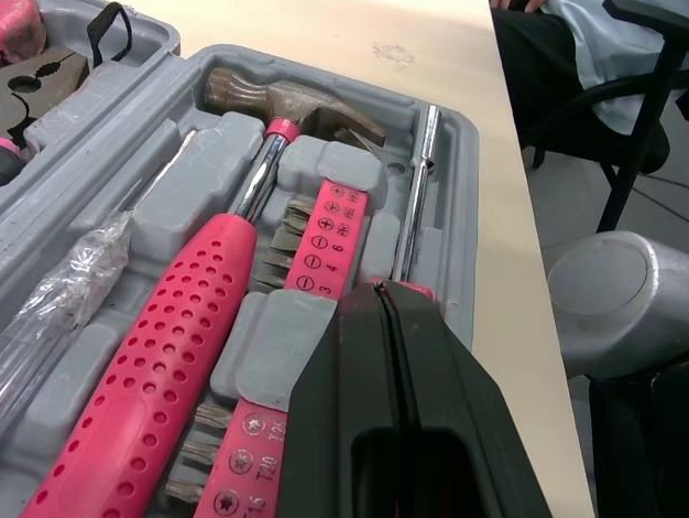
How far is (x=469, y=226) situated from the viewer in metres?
0.14

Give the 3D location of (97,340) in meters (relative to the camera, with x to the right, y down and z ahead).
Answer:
(-0.059, 0.019, 0.102)

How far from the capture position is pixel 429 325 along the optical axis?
0.233 feet

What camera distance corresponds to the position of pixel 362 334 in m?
0.07

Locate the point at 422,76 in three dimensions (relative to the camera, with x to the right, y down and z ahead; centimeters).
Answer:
(4.3, -10.1, 23.8)

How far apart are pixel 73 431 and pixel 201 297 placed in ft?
0.12

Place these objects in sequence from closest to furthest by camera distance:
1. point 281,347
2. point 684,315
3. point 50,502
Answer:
point 50,502 → point 281,347 → point 684,315

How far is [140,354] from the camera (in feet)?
0.31

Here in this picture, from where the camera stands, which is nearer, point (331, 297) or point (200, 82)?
point (331, 297)

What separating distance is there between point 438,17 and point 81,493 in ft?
1.07

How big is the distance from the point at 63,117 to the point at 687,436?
0.30 m

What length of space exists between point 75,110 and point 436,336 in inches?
5.70

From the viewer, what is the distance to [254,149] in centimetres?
14.9

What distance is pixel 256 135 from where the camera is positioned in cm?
15.3

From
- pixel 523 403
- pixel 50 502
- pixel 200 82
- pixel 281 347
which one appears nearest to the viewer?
pixel 50 502

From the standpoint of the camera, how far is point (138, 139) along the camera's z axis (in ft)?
0.46

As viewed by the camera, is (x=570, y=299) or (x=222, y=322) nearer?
(x=222, y=322)

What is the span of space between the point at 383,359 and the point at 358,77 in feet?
0.63

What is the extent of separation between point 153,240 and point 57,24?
12.8cm

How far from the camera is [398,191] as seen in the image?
15.3 cm

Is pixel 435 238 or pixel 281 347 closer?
pixel 281 347

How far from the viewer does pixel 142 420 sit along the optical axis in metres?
0.09

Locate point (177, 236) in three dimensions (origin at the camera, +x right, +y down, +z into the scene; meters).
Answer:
(-0.047, -0.006, 0.121)
